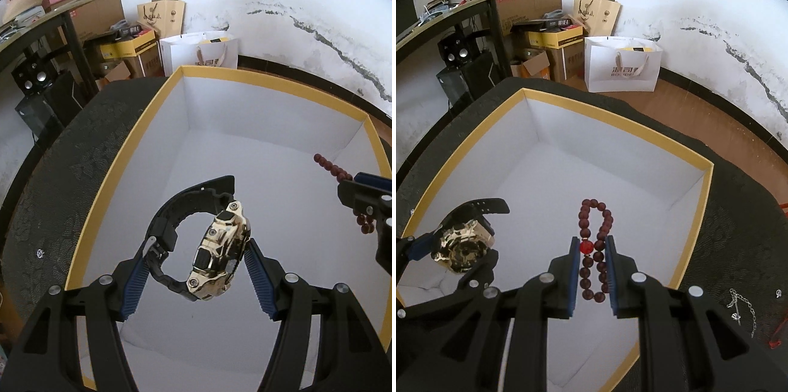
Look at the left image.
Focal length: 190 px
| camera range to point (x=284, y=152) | 23.7 centimeters. |
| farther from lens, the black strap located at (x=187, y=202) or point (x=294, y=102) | Point (x=294, y=102). |
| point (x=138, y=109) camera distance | 30.5 centimeters. |
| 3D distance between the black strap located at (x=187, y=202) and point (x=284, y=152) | 18.6 centimeters. |
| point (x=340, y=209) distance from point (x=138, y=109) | 36.7 centimeters. |
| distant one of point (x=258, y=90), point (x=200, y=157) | Point (x=200, y=157). |
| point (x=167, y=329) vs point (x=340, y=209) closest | Point (x=167, y=329). |
